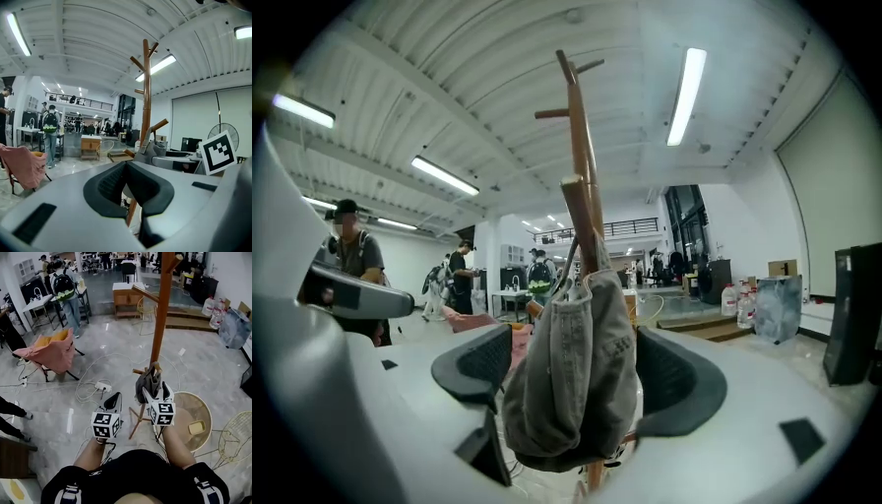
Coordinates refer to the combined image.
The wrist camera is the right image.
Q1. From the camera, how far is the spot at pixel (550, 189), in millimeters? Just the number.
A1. 3558

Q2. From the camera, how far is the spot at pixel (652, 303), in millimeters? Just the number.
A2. 3459

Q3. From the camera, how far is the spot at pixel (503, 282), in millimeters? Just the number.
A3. 4028

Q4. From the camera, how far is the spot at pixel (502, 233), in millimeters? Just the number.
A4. 4366

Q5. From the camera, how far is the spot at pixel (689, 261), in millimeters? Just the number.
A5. 4044

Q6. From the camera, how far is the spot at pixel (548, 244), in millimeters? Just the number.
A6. 4813

